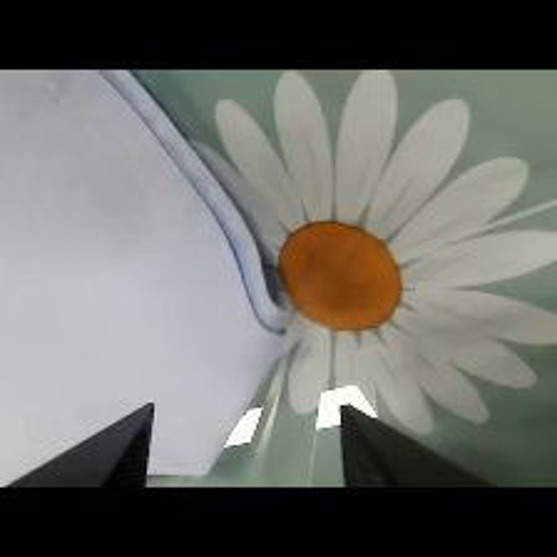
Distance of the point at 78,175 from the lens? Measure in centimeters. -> Around 21.8 centimeters.
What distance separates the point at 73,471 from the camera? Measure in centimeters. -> Around 13.8 centimeters.
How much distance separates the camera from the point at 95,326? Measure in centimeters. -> Around 26.0 centimeters.
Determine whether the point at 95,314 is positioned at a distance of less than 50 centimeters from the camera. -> Yep.
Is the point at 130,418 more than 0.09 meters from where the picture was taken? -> Yep.
